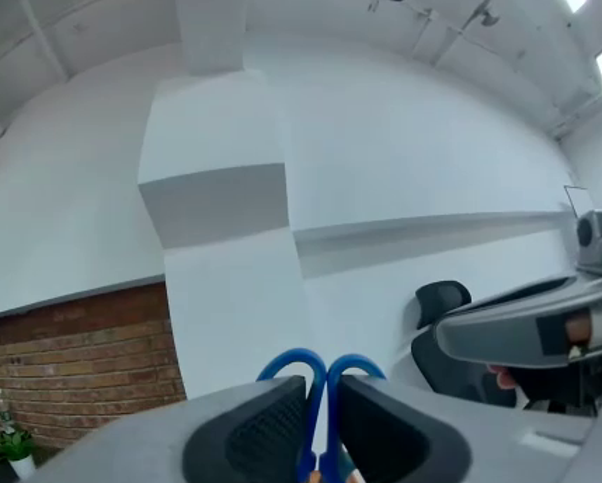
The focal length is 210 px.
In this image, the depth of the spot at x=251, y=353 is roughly 0.542 meters.
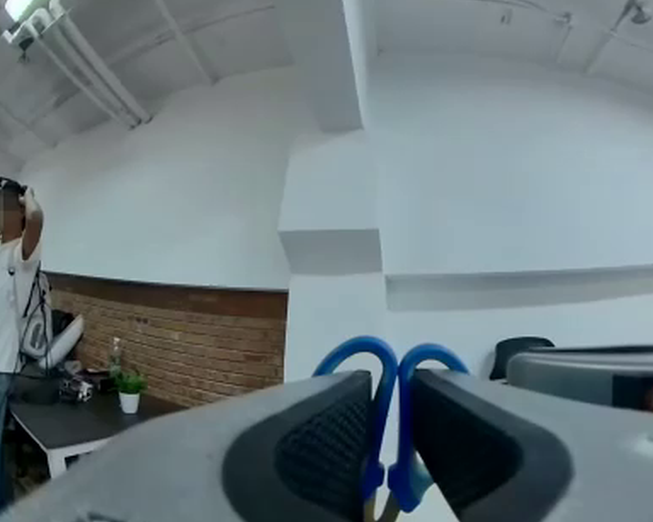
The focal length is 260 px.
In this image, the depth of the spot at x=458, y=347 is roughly 1.020 meters.
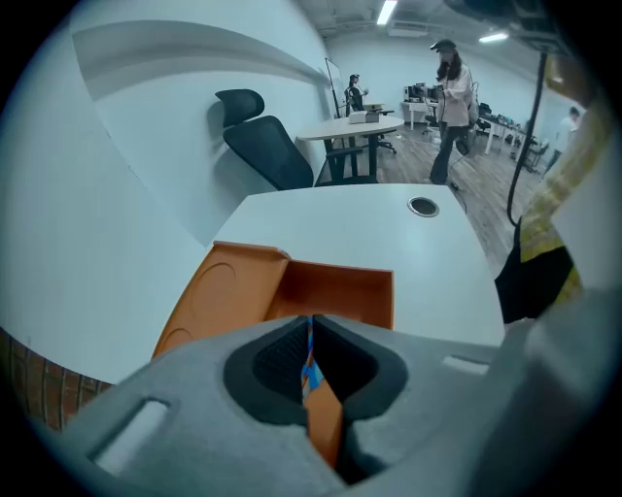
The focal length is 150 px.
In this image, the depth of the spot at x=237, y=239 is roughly 0.345 meters.
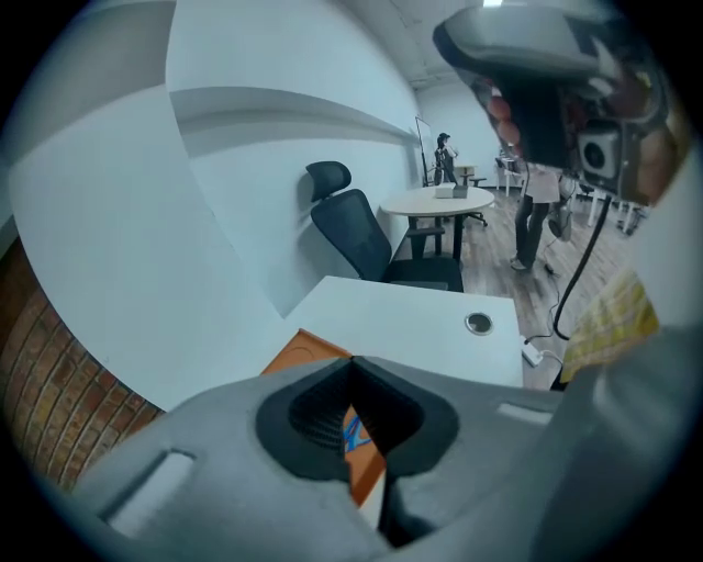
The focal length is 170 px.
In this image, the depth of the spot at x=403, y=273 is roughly 1.022 meters.
